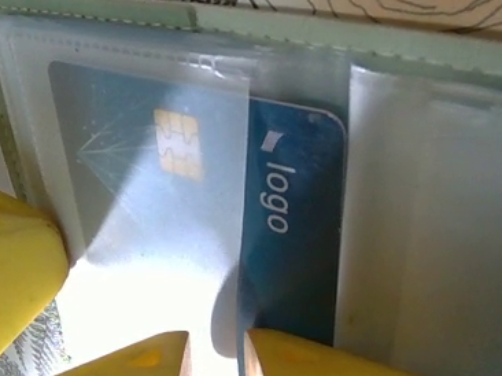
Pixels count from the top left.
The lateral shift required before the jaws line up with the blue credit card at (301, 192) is 1.1 centimetres right.
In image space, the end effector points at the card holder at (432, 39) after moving up.
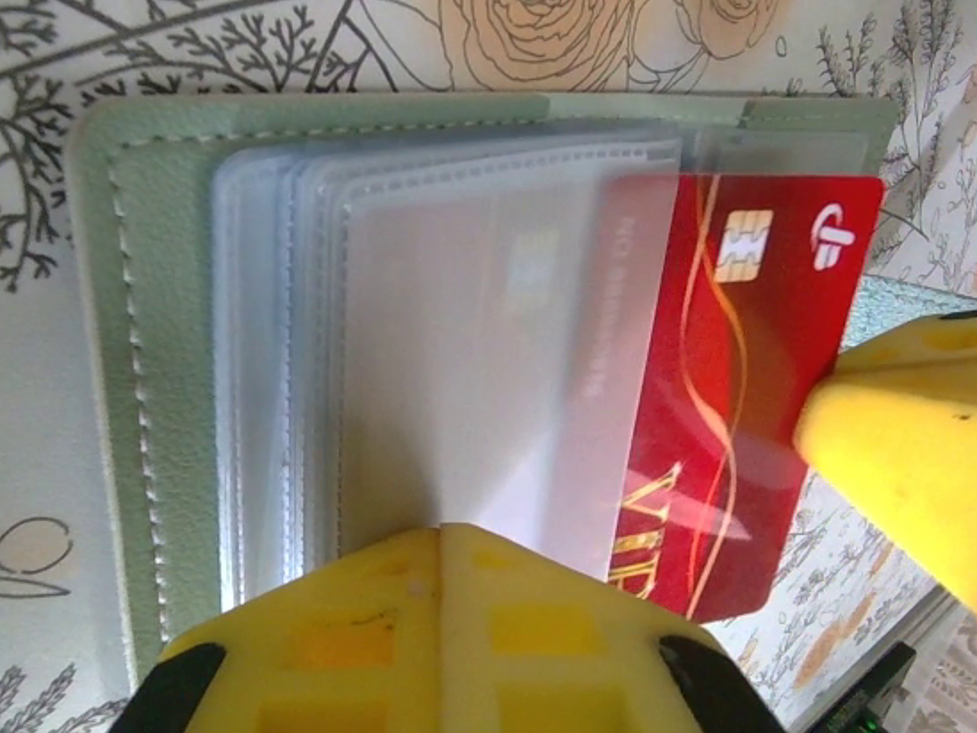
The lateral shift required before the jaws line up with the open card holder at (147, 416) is 3.2 centimetres left.
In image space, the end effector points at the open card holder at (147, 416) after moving up.
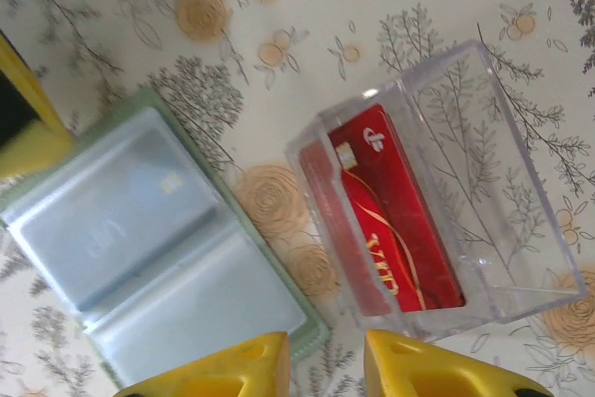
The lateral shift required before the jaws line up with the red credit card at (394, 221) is 3.0 centimetres right.
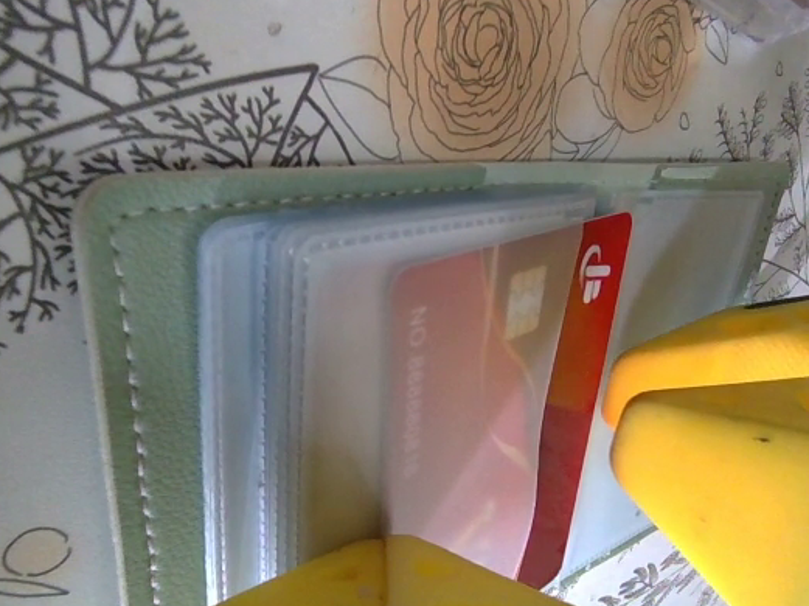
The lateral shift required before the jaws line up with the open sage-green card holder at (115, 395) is 3.3 centimetres left.
